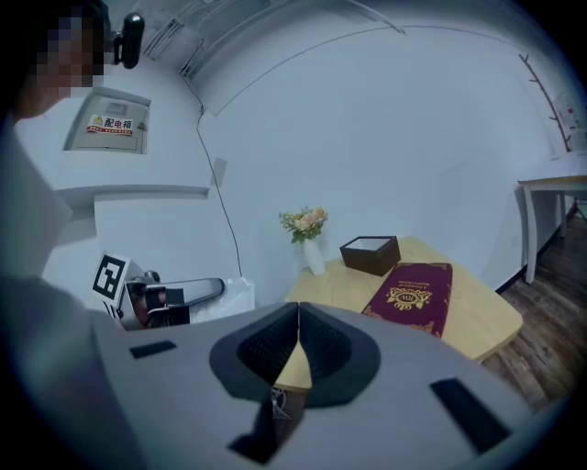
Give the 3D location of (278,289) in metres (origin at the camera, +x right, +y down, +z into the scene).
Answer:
(-0.110, 0.368, 0.872)

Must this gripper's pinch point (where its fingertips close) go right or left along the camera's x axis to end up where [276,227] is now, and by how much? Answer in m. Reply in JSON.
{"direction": "left", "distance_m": 0.102}

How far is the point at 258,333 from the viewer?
6.0 centimetres

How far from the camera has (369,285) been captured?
396 millimetres

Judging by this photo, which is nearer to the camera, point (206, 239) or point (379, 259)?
point (379, 259)

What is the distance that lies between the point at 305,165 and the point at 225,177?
0.59 m

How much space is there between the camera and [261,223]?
0.84 metres

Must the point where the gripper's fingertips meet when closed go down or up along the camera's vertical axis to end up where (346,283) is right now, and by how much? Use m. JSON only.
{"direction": "down", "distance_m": 0.124}

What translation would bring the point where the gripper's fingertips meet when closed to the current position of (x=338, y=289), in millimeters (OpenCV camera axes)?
(158, 139, 339)

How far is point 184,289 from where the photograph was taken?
140mm

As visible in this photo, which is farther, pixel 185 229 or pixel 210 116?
pixel 210 116

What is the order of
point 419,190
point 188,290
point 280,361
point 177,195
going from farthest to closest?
point 177,195
point 419,190
point 188,290
point 280,361

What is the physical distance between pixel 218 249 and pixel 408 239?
1.09 meters

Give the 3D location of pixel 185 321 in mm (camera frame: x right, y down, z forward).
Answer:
(-158, 127, 149)

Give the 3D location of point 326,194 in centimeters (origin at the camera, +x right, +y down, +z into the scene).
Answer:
(16.1, -20.1, 67.5)

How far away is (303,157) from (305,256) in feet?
1.69

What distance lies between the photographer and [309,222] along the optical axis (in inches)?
21.58

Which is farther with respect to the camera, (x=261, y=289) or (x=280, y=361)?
(x=261, y=289)

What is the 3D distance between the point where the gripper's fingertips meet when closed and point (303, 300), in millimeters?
407

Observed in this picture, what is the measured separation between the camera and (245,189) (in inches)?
33.27

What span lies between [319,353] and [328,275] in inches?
20.55

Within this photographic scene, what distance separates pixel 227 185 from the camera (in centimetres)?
89.4

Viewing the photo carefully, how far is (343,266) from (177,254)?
0.87 metres

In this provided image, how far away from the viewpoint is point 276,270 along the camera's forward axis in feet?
2.80

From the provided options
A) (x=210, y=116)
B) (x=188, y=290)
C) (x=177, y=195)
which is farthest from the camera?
(x=210, y=116)

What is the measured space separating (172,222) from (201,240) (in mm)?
200

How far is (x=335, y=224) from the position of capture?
0.69m
